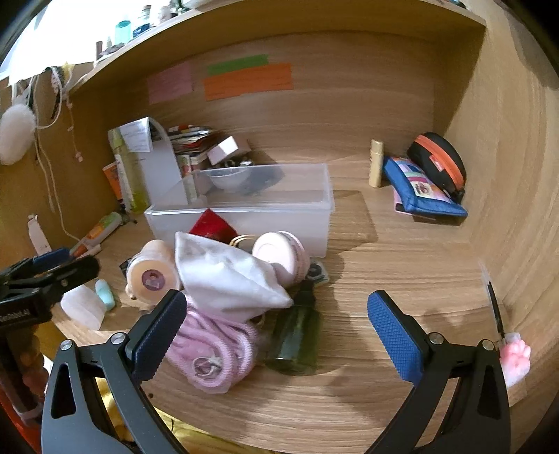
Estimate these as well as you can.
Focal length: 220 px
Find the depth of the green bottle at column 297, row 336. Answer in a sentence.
The depth of the green bottle at column 297, row 336 is 6.1 inches.
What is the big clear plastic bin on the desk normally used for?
Storing and holding things
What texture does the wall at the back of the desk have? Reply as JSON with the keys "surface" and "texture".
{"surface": "back wall", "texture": "wood grain"}
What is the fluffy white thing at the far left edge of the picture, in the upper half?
It is a round, fluffy white pom-pom or ball.
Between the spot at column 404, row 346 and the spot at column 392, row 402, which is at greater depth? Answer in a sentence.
Of the pair the spot at column 404, row 346 and the spot at column 392, row 402, the one farther out is the spot at column 392, row 402.
